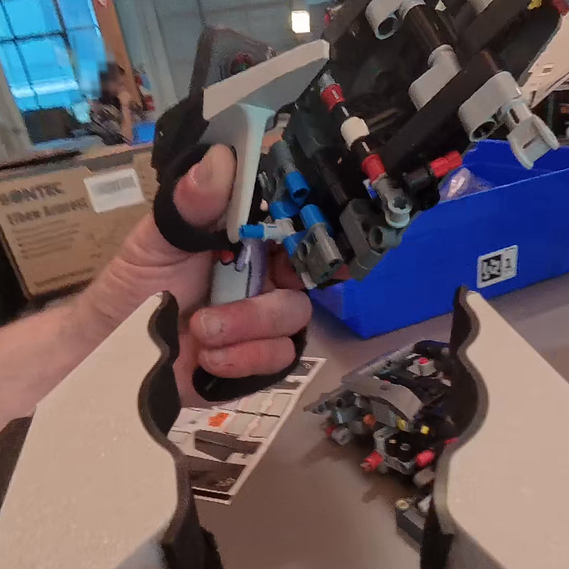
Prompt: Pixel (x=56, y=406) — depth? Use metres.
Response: 0.091 m, roughly.

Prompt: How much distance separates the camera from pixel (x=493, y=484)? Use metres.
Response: Depth: 0.071 m.

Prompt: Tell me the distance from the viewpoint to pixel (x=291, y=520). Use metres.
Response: 0.256 m, roughly.

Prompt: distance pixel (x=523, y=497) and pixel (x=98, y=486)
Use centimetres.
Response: It's about 6.2 cm.

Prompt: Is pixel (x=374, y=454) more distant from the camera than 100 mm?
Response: yes

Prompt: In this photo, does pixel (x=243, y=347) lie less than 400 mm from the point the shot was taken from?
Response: yes

